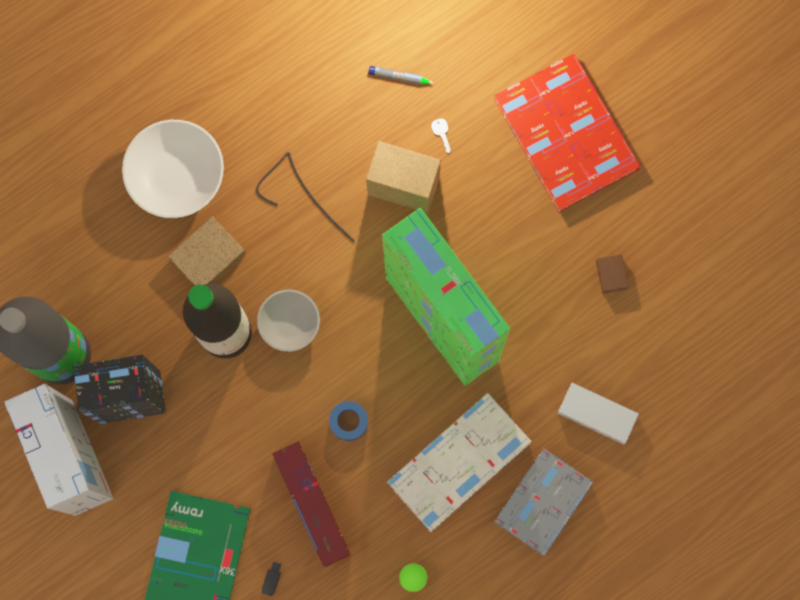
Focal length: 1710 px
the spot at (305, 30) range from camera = 2.57m
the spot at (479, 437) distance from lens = 2.42m
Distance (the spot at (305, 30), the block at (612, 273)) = 0.59m
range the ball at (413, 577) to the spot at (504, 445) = 0.22m
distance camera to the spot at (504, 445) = 2.42m
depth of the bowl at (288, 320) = 2.49m
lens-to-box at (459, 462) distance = 2.41m
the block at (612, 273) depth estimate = 2.48m
